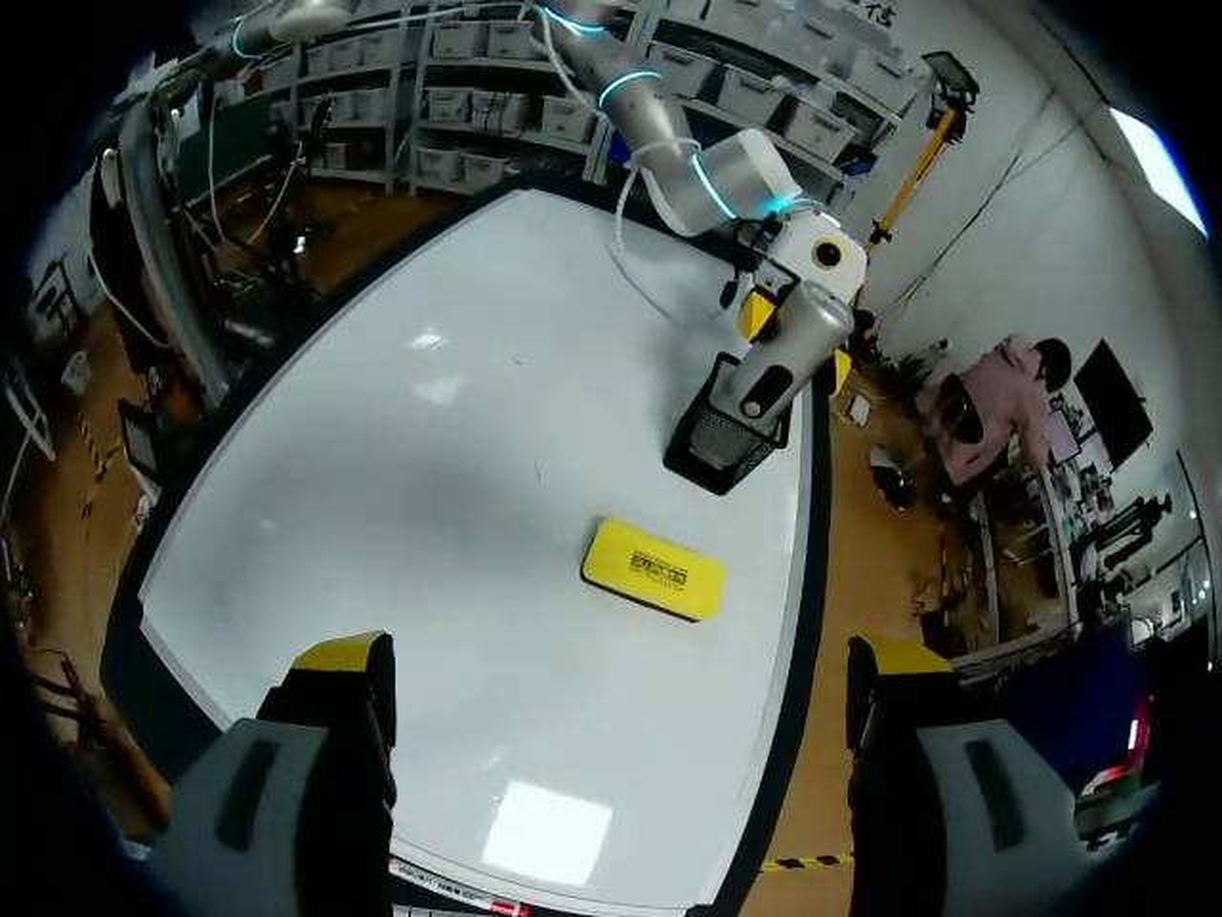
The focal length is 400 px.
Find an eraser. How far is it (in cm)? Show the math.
Location: (653, 570)
Opposite edges: (642, 603), (668, 541)
Apparent size = √((668 − 642)² + (603 − 541)²) = 67 px
Physical size ≈ 5.3 cm
Distance = focal length × physical size ÷ apparent size = 400 × 5.3 ÷ 67 = 31.6 cm
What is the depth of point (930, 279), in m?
1.75
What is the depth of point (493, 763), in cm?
21.6
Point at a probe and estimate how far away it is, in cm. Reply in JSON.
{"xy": [774, 373], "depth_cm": 26.2}
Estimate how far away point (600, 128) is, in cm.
138.5
